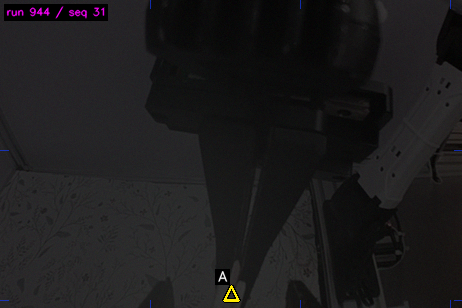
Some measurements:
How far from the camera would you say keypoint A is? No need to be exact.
10 cm
